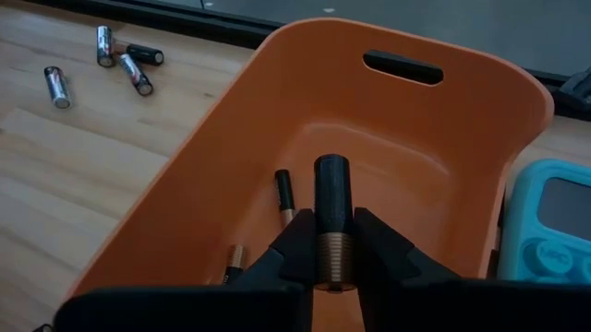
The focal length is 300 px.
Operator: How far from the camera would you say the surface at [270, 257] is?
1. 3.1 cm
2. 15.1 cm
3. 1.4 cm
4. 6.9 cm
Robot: 4. 6.9 cm
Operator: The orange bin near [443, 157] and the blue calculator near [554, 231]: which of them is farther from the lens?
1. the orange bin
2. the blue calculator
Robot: 1. the orange bin
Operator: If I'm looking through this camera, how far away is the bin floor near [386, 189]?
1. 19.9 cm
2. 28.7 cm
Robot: 1. 19.9 cm
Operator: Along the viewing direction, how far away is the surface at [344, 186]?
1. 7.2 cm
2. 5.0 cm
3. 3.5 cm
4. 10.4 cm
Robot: 4. 10.4 cm
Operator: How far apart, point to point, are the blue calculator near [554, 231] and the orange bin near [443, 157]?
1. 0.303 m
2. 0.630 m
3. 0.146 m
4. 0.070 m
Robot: 4. 0.070 m
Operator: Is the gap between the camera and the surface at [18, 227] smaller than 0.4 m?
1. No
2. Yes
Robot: 2. Yes
